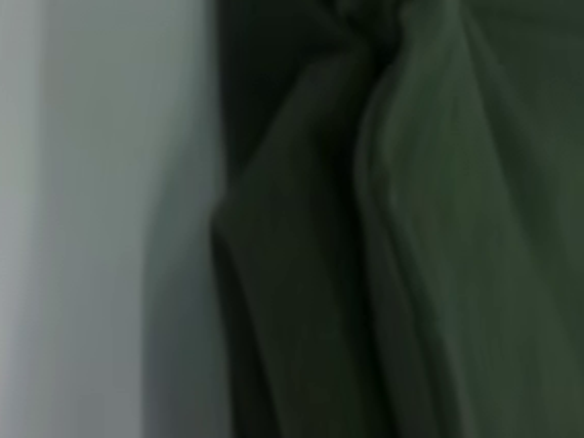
Question: checking depth order, the spot at pixel (17,86) or the spot at pixel (503,430) nearer the camera?
Answer: The spot at pixel (17,86) is the nearer one.

Question: Please give distance of the spot at pixel (130,68) from the spot at pixel (335,74). Report lengths in millimeters.
Answer: Estimated: 40 millimetres.

Question: Camera distance of the spot at pixel (68,348)? Report lengths in millimeters.
Answer: Maybe 217 millimetres.

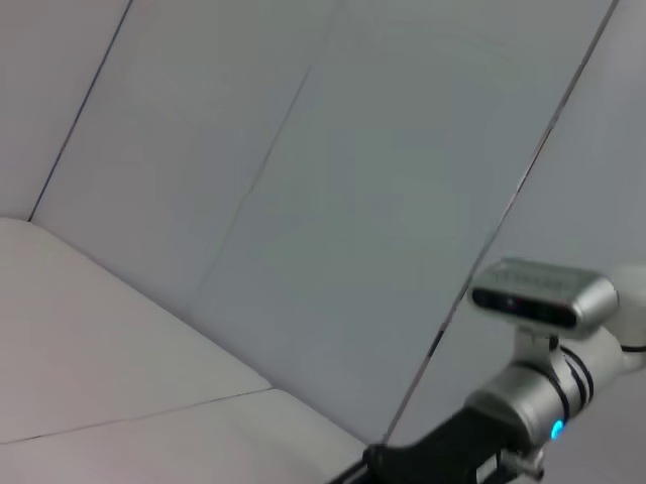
Question: checking depth order, the spot at pixel (226,278) or the spot at pixel (95,328) nearer the camera?
Answer: The spot at pixel (95,328) is the nearer one.

Question: Please give distance of the spot at pixel (95,328) from the spot at pixel (226,278). Report lengths in millimeters.
Answer: Estimated: 234 millimetres.

Question: Camera distance of the spot at pixel (40,217)? Report lengths in millimeters.
Answer: Maybe 1093 millimetres.

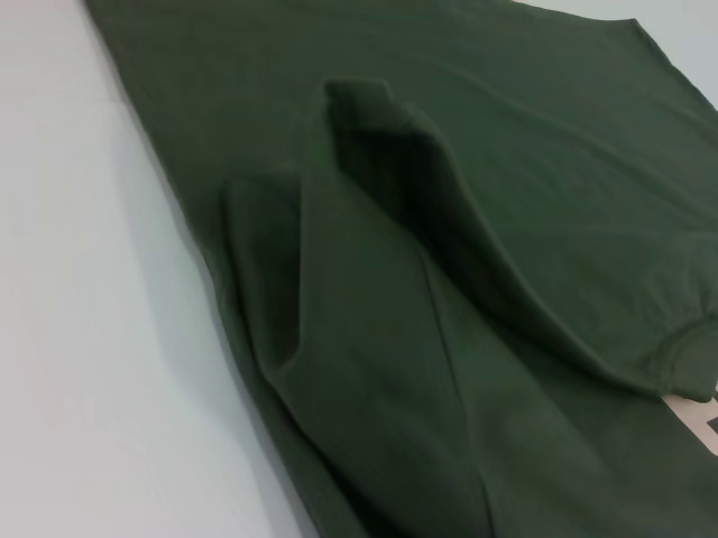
Question: checking depth order, the spot at pixel (79,401) or the spot at pixel (536,396) nearer the camera?
Answer: The spot at pixel (79,401) is the nearer one.

Question: Please give distance of the spot at pixel (536,396) from the spot at pixel (268,299). Report lengths in millimeters.
Answer: Estimated: 108 millimetres.

Question: Camera distance of the spot at pixel (268,299)? Report lengths in millimeters.
Answer: Maybe 244 millimetres.

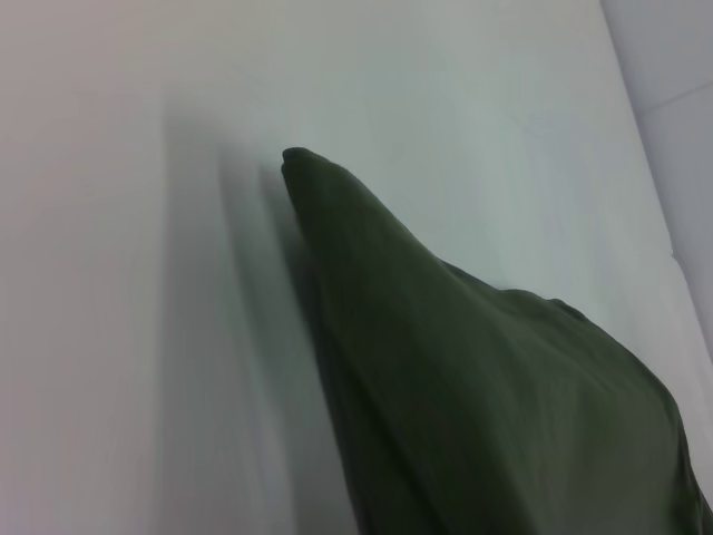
Question: Please give distance of the spot at pixel (263,93) from the spot at pixel (599,329). Report lengths in millimeters.
Answer: Estimated: 281 millimetres.

Question: Camera distance of the spot at pixel (599,329)? Report lengths in millimeters.
Answer: Maybe 427 millimetres.

